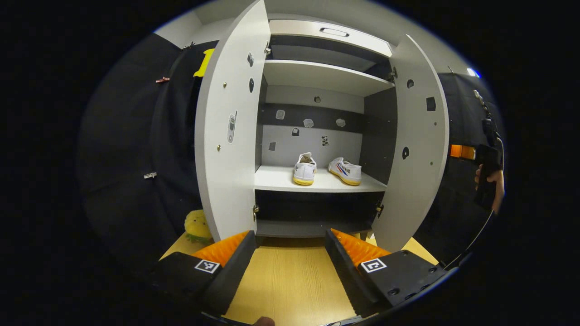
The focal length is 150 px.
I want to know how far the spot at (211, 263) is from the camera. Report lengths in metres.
0.065
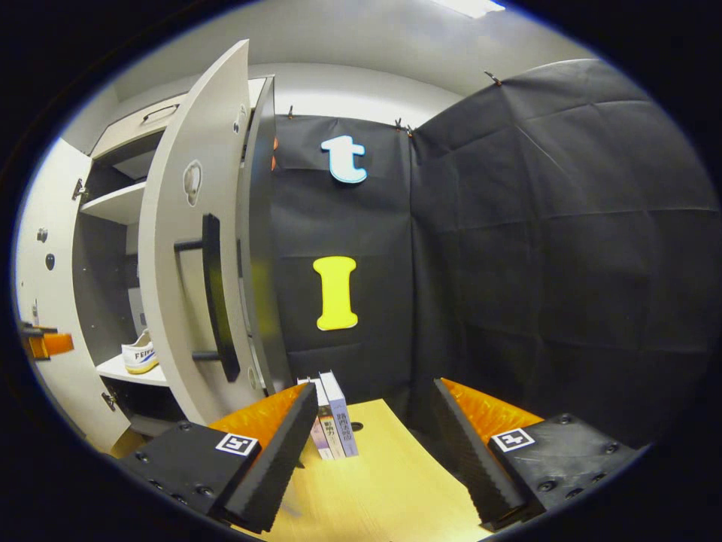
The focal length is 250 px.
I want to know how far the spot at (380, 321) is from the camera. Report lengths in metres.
0.857
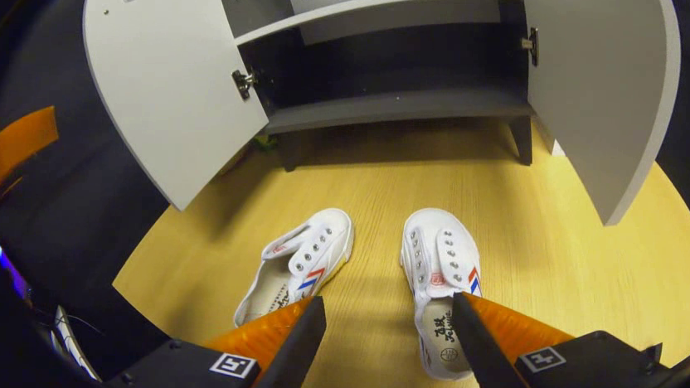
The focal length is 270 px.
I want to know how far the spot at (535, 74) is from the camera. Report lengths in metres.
0.241
